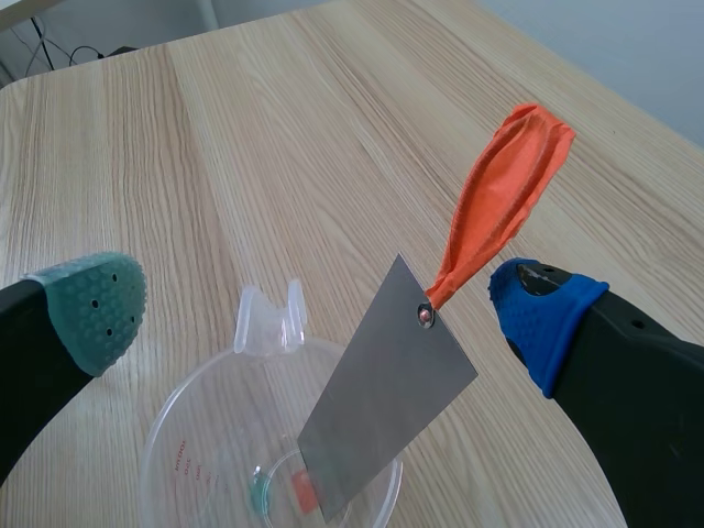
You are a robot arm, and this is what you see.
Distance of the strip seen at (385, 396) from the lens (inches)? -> 5.8 in
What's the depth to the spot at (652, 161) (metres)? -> 0.362 m
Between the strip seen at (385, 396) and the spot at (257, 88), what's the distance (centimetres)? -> 42.9 cm
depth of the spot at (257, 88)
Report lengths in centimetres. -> 48.0 cm
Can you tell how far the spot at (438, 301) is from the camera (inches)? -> 4.7 in
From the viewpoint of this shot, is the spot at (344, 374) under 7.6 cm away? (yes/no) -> No
